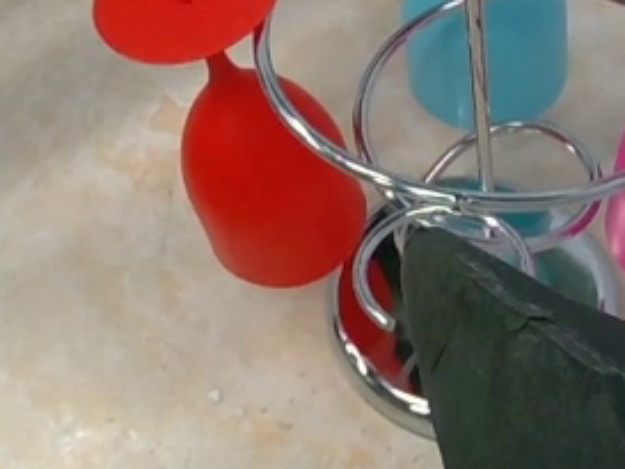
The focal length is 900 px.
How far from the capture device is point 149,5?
0.328m

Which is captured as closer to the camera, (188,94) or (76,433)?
(76,433)

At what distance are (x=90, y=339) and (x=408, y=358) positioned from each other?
188 millimetres

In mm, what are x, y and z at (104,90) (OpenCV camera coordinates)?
(-151, -104, 634)

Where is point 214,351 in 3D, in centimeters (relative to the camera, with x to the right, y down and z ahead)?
(-5.7, 6.5, 52.0)

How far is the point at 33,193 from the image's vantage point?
0.598 meters

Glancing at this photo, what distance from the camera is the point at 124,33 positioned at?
321 mm

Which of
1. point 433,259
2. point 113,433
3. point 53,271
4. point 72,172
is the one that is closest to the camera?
point 433,259

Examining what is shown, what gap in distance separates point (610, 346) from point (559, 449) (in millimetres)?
12

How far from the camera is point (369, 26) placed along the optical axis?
616 millimetres

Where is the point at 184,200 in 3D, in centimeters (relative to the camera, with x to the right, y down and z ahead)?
(-8.2, -2.2, 57.3)

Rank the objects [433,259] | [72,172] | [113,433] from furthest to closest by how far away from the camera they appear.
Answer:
[72,172], [113,433], [433,259]

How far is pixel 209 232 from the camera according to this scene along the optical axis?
432 mm

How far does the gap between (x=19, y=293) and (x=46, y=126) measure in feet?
0.434

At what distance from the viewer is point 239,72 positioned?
0.376 m

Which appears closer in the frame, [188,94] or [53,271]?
[53,271]

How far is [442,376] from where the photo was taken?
0.138m

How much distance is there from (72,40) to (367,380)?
0.357 m

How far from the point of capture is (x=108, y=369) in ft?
1.722

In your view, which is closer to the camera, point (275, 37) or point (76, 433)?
point (76, 433)

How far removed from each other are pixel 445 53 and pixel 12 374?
31.3 centimetres

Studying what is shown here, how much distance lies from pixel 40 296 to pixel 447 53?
0.294 meters

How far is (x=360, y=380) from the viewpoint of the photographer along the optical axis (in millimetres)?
487
